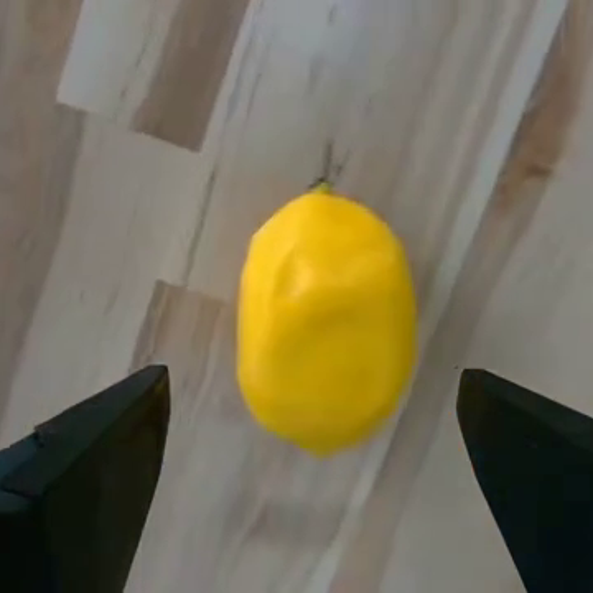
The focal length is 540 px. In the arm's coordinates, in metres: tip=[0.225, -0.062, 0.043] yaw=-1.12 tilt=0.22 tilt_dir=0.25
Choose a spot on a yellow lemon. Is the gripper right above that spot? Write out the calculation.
Yellow lemon: pixel (326, 322)
Going straight down, the gripper lands at: (317, 373)
Gap right in the picture ≈ 0.003 m
Gap up in the picture ≈ 0.012 m
Picture right, in the arm's axes = (cos(yaw), sin(yaw)) = (cos(-1.12), sin(-1.12)) = (0.436, -0.900)
Picture up, in the arm's axes = (-sin(yaw), cos(yaw)) = (0.900, 0.436)
Move = gap right · picture right + gap up · picture up = 0.003 · (0.436, -0.900) + 0.012 · (0.900, 0.436) = (0.012, 0.003) m
Target = tip + move = (0.225, -0.062) + (0.012, 0.003) = (0.237, -0.059) m
Length of the move = √(0.012² + 0.003²) = 0.012 m
Lined up (within 0.02 m)? 0.012 < 0.02, so yes
